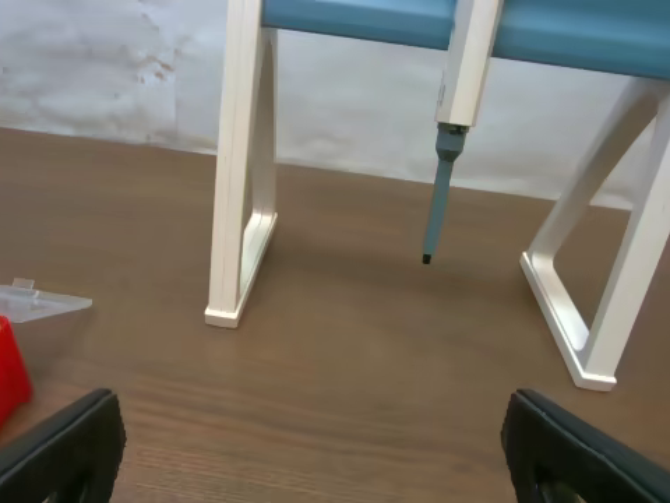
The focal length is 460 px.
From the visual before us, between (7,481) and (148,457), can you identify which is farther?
(148,457)

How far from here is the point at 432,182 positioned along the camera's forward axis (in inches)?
25.31

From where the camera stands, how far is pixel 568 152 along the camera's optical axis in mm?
613

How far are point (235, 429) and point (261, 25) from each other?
0.850 feet

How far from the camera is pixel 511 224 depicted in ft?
1.840

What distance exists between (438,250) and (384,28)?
0.817ft

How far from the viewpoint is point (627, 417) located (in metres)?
0.331

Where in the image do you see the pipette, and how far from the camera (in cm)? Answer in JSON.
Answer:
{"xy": [452, 132], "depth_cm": 27.8}

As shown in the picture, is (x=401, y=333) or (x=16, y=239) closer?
(x=401, y=333)

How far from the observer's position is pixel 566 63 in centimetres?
30.2

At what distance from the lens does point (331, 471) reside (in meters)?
0.265

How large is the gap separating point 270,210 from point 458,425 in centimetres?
27.3

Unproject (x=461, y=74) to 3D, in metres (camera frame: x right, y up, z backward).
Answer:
(0.074, 0.104, -0.274)

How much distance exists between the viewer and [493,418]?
1.031 feet

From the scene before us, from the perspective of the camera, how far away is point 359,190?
22.95 inches

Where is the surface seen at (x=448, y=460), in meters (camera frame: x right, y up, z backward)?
(0.069, -0.128, -0.283)

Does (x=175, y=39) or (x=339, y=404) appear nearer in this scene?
(x=339, y=404)

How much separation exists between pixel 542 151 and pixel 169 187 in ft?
1.561
